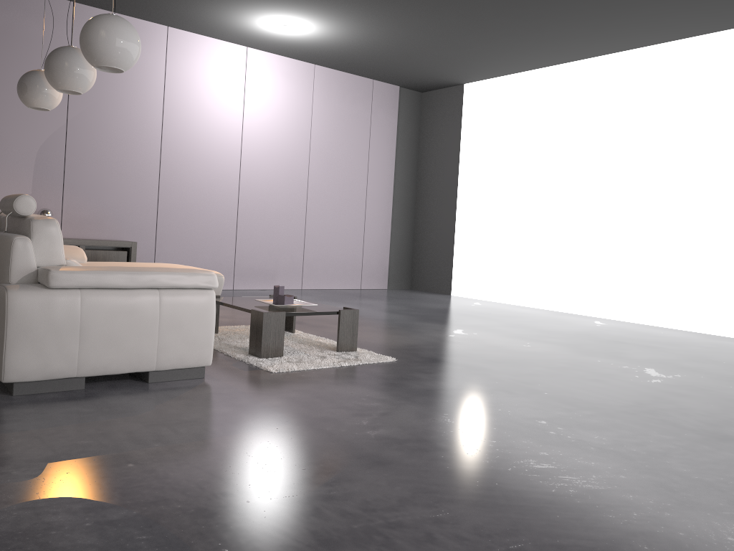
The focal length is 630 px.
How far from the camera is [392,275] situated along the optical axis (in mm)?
9481

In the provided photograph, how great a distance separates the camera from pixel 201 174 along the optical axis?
7.52 metres

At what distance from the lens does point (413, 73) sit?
8.60m

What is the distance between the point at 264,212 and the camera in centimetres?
807

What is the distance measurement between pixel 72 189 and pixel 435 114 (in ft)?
16.9

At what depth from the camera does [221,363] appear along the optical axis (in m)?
3.54

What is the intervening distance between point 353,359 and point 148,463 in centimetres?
193

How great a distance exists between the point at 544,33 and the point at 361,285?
4183mm

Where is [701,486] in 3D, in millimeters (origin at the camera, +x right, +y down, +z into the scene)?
(1100, 796, 2089)

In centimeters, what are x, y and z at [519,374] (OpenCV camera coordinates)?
(90, 77, 374)

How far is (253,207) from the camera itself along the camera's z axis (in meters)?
7.97

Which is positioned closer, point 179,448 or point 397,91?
point 179,448

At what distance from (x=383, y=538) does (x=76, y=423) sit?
4.42 feet

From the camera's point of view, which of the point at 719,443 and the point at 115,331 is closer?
the point at 719,443

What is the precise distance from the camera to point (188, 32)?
24.1ft

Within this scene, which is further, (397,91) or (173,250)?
(397,91)

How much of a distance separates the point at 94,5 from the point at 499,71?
15.9ft

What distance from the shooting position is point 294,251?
330 inches

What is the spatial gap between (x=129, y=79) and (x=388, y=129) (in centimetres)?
372

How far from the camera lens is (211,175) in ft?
25.0

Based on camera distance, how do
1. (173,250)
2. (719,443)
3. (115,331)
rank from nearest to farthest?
(719,443) → (115,331) → (173,250)

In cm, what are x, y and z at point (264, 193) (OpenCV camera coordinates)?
(-130, -64, 807)

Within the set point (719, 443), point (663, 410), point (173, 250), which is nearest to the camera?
point (719, 443)
